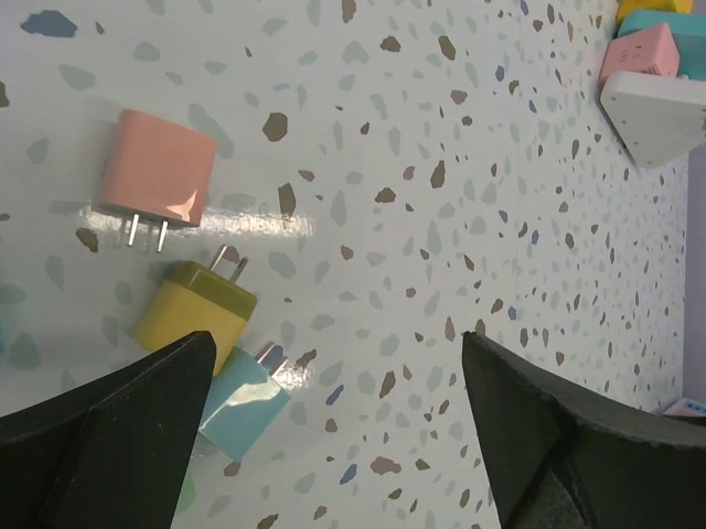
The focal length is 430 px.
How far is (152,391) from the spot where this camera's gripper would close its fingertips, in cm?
6.1

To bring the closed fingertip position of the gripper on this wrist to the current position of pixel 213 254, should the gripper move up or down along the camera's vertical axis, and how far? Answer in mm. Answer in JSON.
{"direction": "up", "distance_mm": 32}

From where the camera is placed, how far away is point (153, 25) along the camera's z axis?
0.682 ft

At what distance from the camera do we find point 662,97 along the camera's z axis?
0.450 metres

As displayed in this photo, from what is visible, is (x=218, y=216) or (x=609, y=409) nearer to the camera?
(x=609, y=409)

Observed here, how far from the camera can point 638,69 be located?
468 millimetres

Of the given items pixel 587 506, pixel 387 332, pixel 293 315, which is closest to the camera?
pixel 587 506

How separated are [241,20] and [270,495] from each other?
0.272 meters

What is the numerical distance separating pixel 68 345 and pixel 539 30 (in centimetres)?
46.9

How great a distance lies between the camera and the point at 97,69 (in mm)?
194

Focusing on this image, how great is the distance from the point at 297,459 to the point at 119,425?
7.63 inches

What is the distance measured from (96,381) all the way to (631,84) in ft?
1.837

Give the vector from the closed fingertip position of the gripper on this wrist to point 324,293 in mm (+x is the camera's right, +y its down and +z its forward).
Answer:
(-14, -8, 125)

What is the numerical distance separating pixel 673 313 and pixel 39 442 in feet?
2.721

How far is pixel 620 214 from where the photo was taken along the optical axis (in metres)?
0.549

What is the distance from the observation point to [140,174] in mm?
184

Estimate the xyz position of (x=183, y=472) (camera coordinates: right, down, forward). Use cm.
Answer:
(-5.1, 5.9, 12.2)

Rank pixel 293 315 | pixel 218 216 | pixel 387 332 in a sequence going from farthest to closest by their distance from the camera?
pixel 387 332 > pixel 293 315 > pixel 218 216

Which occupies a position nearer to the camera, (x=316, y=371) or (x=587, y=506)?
(x=587, y=506)

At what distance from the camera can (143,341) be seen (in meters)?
0.188

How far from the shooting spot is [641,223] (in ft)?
1.940

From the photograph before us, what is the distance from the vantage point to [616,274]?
0.544m

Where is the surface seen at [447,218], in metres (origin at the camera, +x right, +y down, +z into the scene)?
(0.069, -0.039, 0.342)

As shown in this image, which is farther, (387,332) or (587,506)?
(387,332)

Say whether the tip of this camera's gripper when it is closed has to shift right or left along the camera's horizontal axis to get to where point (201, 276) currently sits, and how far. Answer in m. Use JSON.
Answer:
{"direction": "left", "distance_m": 0.065}

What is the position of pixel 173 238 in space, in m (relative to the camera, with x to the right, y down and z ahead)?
(-0.094, -0.015, 0.217)

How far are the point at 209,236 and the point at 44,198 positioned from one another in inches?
2.85
